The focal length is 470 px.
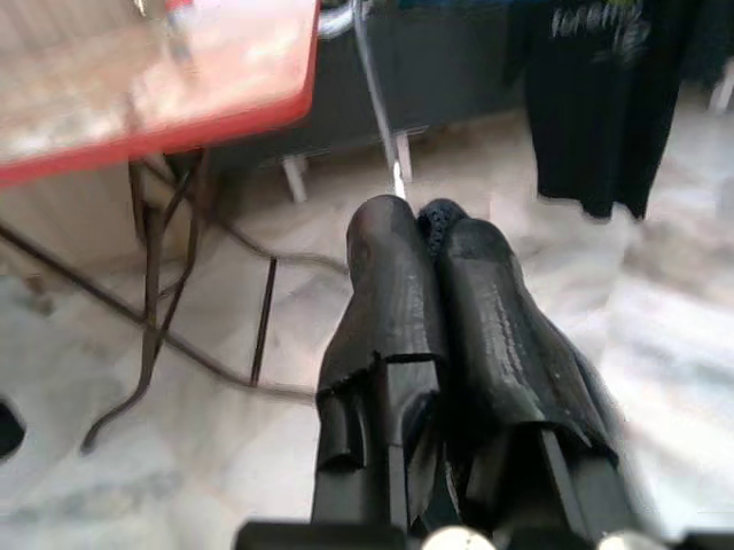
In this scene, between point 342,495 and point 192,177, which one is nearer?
point 342,495

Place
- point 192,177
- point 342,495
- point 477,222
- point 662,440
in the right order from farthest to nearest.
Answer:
point 192,177 > point 662,440 > point 477,222 > point 342,495

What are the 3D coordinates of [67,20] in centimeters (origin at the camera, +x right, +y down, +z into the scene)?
(-72.3, -59.2, 110.0)

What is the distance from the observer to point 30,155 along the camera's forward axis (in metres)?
0.384

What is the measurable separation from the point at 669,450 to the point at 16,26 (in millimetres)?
1599

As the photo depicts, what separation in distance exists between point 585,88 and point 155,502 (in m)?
1.211

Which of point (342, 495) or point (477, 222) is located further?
point (477, 222)

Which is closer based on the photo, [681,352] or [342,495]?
[342,495]

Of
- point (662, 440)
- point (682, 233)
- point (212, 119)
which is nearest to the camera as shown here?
point (212, 119)

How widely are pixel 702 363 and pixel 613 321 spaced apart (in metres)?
0.176

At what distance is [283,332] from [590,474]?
1.145 metres

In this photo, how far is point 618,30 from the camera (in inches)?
34.82

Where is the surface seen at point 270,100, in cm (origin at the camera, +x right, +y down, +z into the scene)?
(-8.1, -13.7, 37.7)

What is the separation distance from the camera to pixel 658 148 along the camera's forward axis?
0.951 meters

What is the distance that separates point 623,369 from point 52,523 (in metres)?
1.156

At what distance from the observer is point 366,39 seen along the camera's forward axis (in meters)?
0.891

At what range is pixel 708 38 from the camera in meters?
0.791

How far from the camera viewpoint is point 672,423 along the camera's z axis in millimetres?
828

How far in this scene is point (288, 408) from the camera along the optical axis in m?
0.990

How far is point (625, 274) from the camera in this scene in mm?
1113

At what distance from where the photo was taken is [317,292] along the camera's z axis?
1.278 meters

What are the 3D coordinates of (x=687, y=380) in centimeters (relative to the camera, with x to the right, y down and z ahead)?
(60.7, 21.6, 88.0)

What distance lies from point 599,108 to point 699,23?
0.221 metres
